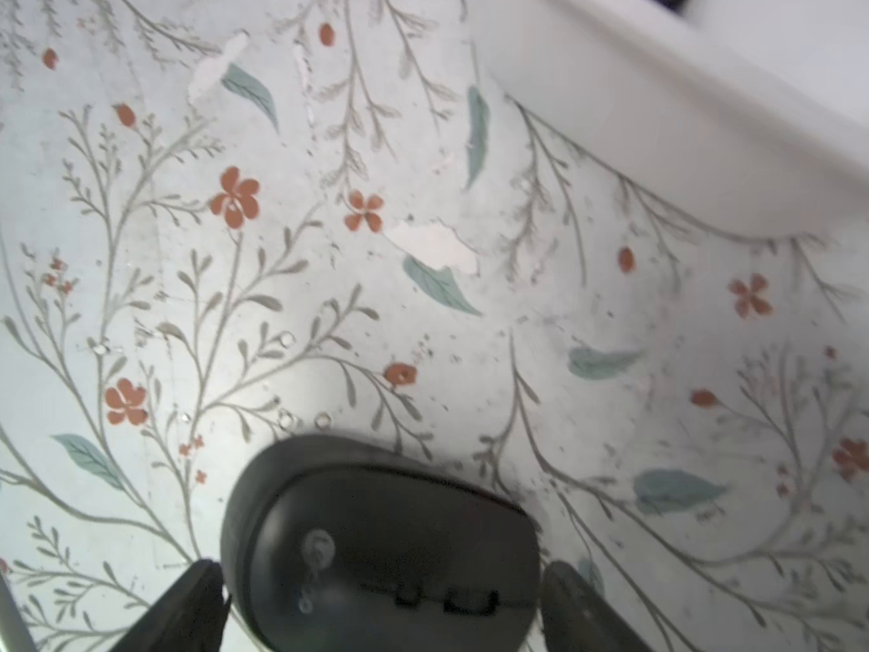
sideways offset the oval mouse at (371,520) vs gripper
(Unit: centimetres)
0.3 to the left

How far is it, along the gripper's heading, from the fingertips to the oval mouse at (371,520)? (Unit: centimetres) Leave out the unit.
2.4

